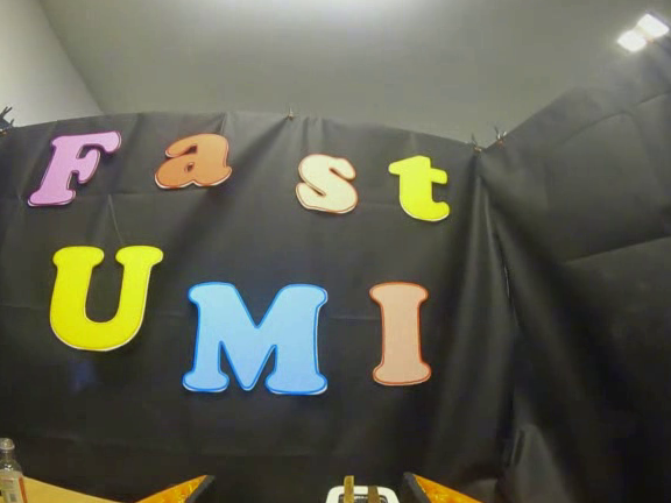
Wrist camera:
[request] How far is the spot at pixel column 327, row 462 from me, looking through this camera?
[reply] 80.7 centimetres
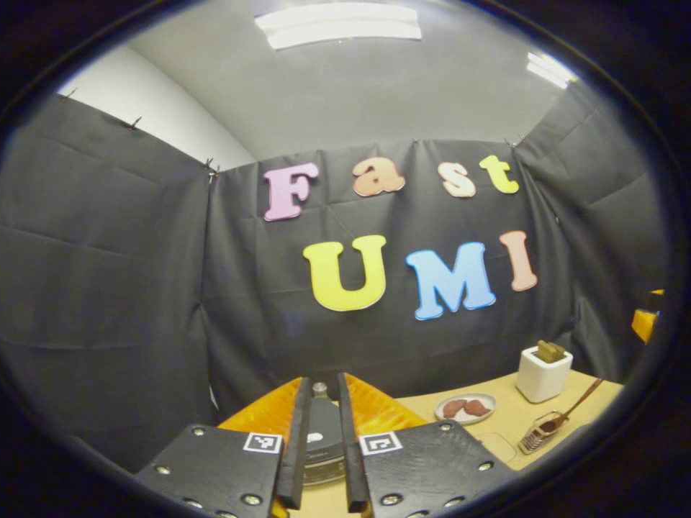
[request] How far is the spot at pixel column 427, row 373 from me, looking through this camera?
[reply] 80.5 centimetres
